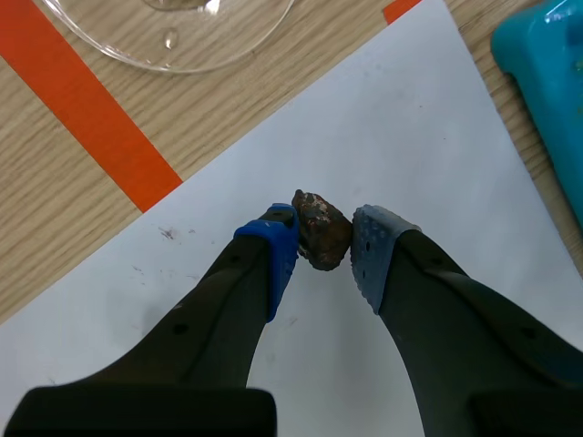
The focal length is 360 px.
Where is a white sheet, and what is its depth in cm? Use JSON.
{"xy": [399, 131], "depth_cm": 14.2}
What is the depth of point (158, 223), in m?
0.139
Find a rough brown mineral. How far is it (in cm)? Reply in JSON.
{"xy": [324, 229], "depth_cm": 14.2}
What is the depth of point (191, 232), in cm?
14.2
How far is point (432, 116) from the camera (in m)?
0.142
